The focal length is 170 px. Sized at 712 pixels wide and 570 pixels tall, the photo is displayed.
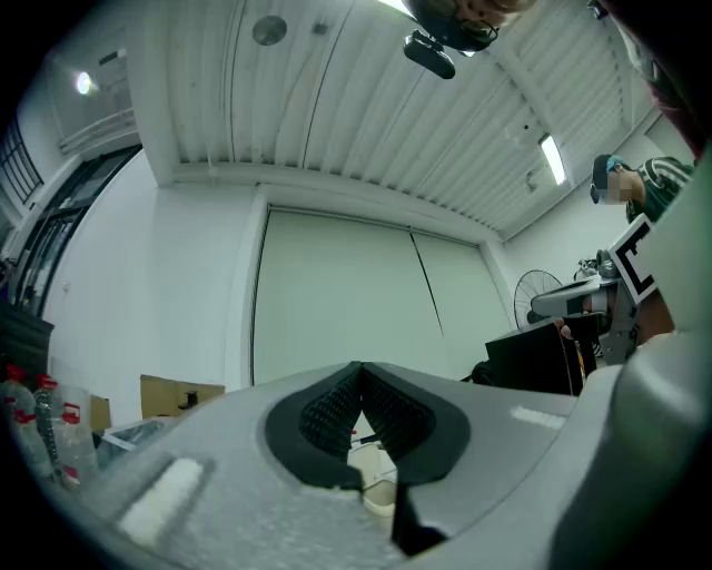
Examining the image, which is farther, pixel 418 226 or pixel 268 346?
pixel 418 226

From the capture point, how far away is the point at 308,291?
132.7 cm

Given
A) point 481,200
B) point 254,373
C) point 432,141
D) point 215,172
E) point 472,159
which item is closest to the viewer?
point 254,373

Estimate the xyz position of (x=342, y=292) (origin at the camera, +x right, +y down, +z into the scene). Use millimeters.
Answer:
(-128, 75, 1429)

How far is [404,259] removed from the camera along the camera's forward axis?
1884 mm

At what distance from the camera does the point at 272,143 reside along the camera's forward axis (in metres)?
1.236

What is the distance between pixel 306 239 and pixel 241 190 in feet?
2.639

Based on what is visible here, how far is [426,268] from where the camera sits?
6.414ft

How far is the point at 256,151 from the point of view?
1252 mm

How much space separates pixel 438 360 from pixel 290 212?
2.124 m

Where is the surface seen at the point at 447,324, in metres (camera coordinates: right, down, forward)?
(1.001, 0.454, 1.695)

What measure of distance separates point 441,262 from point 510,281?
1.679m

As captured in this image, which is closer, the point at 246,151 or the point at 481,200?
the point at 246,151

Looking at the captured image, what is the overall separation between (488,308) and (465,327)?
0.778 meters

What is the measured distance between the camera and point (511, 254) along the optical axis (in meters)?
2.934

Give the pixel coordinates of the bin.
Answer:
(378, 488)

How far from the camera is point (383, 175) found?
1769mm

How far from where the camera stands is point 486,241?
106.50 inches
